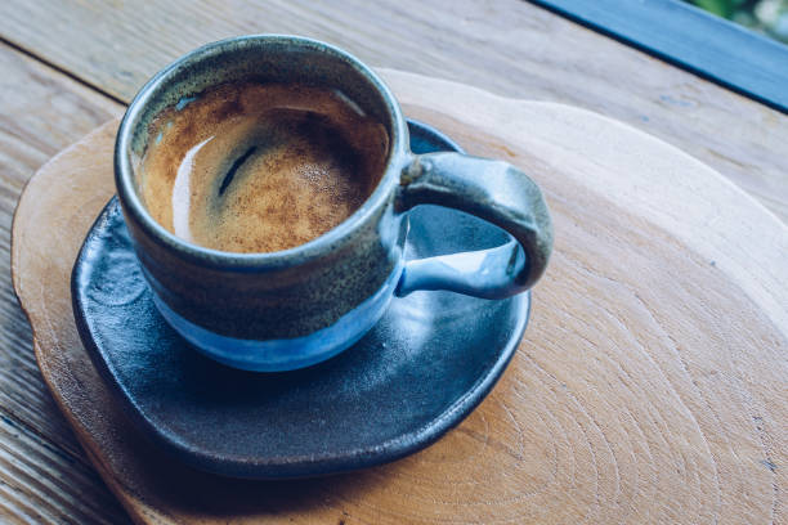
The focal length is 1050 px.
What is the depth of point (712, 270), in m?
0.319
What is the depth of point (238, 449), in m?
0.263
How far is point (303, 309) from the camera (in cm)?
24.7
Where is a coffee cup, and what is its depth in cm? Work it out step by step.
Location: (350, 216)
Edges: (115, 166), (547, 255)
Size in pixels = sqrt((547 - 115)^2 + (255 - 166)^2) = 441 px
True size: about 11.0 cm
Distance from the camera = focal length * true size / size in pixels = 1050 * 11.0 / 441 = 26.2 cm
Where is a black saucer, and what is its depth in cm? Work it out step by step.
Location: (308, 400)
Edges: (99, 369), (516, 346)
Size in pixels = sqrt((516 - 99)^2 + (369 - 346)^2) = 418 px
True size: about 11.0 cm
Distance from the camera = focal length * true size / size in pixels = 1050 * 11.0 / 418 = 27.6 cm
